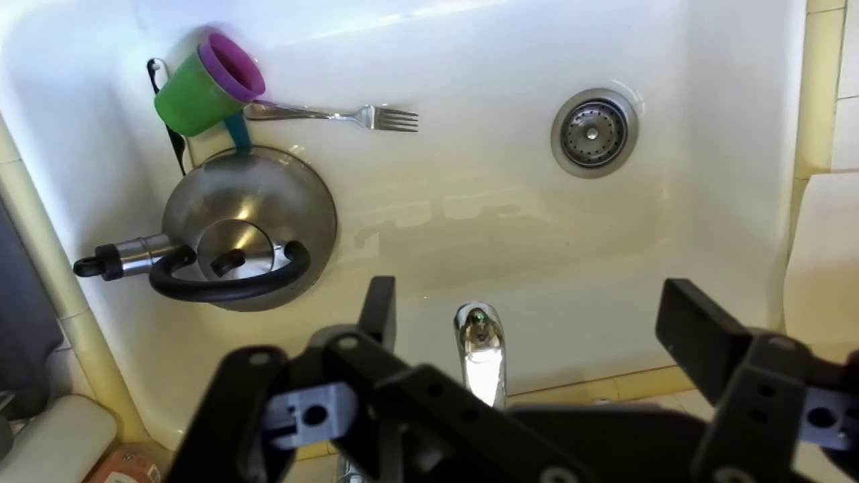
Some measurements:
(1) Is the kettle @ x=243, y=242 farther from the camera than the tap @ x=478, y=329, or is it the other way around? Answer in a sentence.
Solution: Between the kettle @ x=243, y=242 and the tap @ x=478, y=329, the more distant from the lens is the kettle.
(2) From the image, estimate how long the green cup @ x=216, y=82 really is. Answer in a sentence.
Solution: Judging from the image, the green cup @ x=216, y=82 is about 4.7 inches long.
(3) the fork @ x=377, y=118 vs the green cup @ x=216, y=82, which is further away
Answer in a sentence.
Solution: Checking the fork @ x=377, y=118 against the green cup @ x=216, y=82, the farther from the camera turns out to be the fork.
